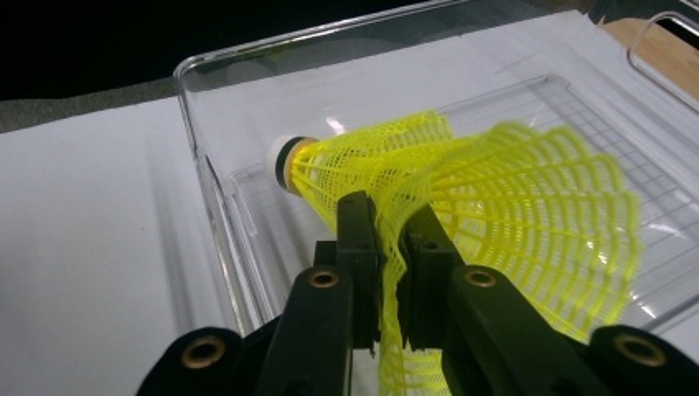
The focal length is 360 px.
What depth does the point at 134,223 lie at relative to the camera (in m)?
0.189

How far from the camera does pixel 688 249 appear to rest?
19.1cm

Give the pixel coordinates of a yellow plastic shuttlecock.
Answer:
(462,188)

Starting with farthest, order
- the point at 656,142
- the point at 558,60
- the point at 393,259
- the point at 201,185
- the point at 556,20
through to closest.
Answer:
the point at 556,20 → the point at 558,60 → the point at 656,142 → the point at 201,185 → the point at 393,259

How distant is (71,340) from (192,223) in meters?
0.071

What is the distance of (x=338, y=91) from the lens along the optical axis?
0.250 meters

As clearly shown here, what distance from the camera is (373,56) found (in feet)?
0.895

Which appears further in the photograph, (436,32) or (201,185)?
(436,32)

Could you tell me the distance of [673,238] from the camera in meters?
0.195

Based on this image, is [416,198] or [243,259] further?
[243,259]

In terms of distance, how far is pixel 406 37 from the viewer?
28.8cm

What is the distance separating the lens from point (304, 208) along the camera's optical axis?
196 millimetres

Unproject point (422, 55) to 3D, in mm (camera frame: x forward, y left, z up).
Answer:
(276, -57, 110)

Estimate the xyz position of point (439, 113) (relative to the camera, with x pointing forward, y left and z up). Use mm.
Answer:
(241, -61, 57)

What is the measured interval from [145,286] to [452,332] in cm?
15.6

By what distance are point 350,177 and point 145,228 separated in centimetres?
13.4

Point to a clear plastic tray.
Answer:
(205, 165)

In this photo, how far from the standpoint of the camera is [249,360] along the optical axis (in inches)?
2.32
